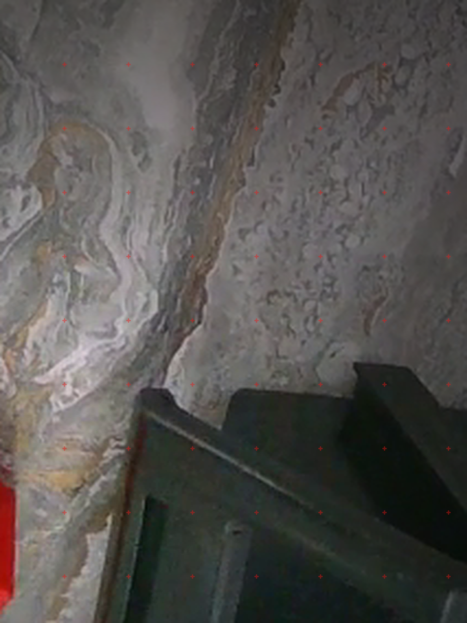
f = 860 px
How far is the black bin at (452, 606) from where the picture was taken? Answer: 12.5 cm.
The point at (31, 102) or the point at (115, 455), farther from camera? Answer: The point at (115, 455).
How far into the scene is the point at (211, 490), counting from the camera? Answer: 14.8 cm.
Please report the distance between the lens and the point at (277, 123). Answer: 17.1 cm.
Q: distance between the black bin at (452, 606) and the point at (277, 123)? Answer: 9.5 cm.
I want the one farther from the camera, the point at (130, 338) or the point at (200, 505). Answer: The point at (130, 338).
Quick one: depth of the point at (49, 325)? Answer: 17.8 cm.
